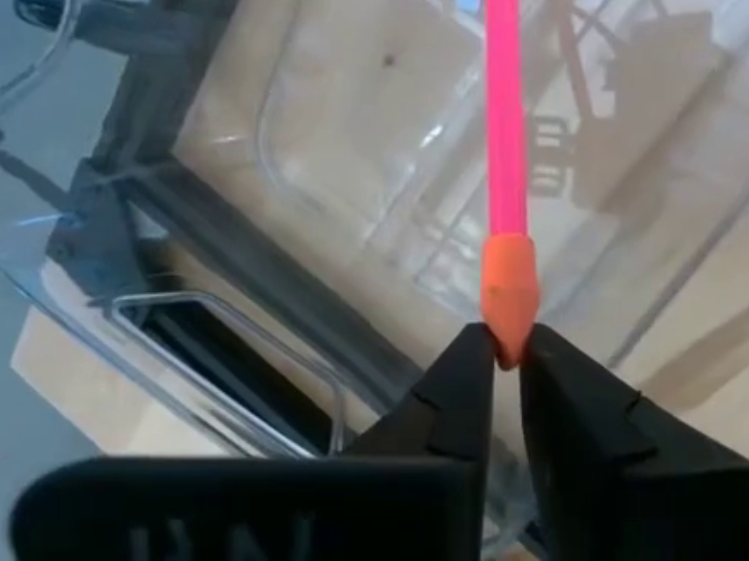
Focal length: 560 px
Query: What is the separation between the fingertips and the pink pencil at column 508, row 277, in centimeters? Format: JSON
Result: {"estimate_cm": 1.9}
